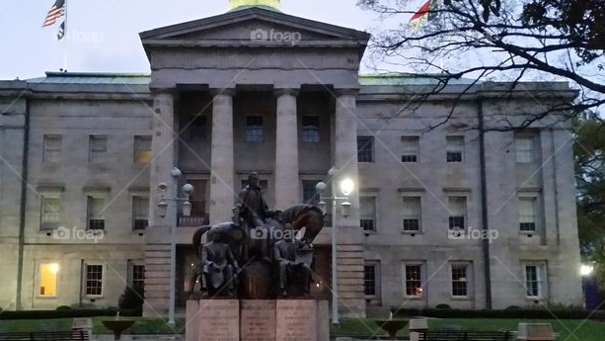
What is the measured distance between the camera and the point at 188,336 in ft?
69.8

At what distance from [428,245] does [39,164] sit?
101 feet

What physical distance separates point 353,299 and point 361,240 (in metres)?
4.00

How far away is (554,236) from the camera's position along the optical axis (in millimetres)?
56626

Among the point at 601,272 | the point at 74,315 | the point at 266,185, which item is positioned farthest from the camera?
the point at 601,272

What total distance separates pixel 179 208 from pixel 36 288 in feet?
44.5

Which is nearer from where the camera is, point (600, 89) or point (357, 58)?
point (600, 89)

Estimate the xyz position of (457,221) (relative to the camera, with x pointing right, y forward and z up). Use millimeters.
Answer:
(11938, 57487, -3992)

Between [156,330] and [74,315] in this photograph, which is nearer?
[156,330]

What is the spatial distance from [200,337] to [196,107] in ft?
115

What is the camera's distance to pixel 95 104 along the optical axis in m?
57.1

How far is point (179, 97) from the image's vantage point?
53013 millimetres

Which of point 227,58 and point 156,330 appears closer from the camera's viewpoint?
point 156,330

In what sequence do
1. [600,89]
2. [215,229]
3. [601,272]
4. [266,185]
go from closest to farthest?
1. [600,89]
2. [215,229]
3. [266,185]
4. [601,272]

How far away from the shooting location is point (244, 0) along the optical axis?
208ft

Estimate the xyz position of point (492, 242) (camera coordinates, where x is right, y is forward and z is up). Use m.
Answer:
(14.37, 56.35, -5.48)

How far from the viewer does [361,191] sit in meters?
57.4

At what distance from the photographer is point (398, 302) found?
54.5m

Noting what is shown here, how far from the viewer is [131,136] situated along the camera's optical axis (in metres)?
56.8

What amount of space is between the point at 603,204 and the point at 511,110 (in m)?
14.9

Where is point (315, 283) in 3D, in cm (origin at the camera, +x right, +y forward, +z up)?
(39, 2230, -343)

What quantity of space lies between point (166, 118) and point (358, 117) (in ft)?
53.1

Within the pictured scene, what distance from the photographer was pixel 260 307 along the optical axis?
2113cm
